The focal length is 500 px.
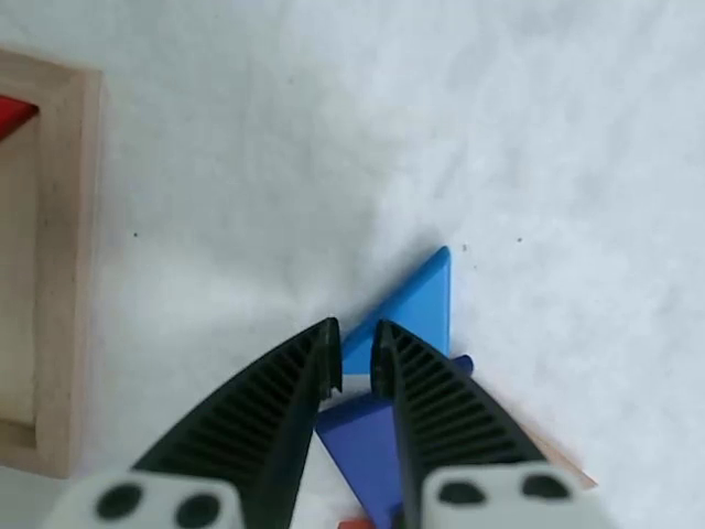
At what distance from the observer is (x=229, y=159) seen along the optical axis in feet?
0.395

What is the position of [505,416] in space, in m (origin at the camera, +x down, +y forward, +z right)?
(0.028, 0.092, 0.026)

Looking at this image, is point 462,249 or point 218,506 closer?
point 218,506

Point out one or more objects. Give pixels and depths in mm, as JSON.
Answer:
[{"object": "light blue triangle", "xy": [414, 303], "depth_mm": 123}]

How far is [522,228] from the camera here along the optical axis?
12.4cm

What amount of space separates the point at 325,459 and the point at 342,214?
77 millimetres

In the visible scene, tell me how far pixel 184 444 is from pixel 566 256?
97 millimetres

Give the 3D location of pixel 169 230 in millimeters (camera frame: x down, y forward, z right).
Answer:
(-9, 128, -50)

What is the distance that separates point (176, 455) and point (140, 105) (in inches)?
3.14

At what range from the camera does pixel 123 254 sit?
5.13 inches

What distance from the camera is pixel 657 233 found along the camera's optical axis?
0.404ft

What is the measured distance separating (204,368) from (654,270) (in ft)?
0.406

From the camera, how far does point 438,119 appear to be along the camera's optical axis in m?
0.115

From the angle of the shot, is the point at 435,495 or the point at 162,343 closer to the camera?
the point at 435,495

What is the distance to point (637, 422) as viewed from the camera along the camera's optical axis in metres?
0.143

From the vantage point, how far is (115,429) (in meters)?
0.151

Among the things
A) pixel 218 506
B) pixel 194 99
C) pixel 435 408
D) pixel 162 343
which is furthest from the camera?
pixel 162 343

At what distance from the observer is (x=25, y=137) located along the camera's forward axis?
119mm
